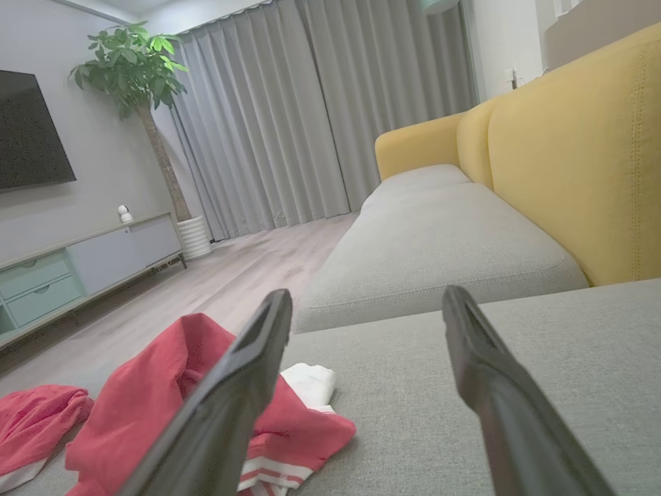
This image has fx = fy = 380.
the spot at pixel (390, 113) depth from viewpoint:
143.9 in
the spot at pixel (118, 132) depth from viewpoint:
131.9 in
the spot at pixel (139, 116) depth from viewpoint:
136.7 in
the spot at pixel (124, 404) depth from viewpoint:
10.0 in
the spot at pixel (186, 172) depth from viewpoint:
161.5 in
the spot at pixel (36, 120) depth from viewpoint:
101.3 in
